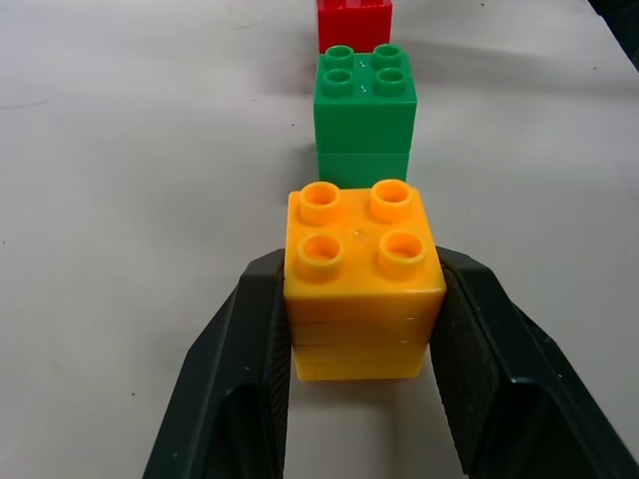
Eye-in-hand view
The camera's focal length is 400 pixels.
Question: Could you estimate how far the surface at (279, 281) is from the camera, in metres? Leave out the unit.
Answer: 0.076

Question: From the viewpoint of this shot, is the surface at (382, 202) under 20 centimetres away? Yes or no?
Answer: yes

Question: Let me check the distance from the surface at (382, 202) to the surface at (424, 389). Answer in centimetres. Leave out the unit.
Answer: 4.5

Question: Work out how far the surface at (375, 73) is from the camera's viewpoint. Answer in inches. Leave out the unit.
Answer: 4.9

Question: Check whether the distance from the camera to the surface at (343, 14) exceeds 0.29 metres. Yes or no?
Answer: no

